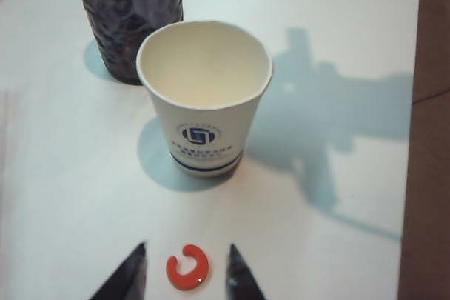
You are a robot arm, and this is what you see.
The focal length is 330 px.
Input: Which side of the dark translucent cup at pixel (126, 5), right or left in the camera view, faces away from the paper cup at pixel (206, 72)?
Output: left
Input: From the camera's view, does the dark translucent cup at pixel (126, 5) add to the count of things on the gripper's right side?
Output: no
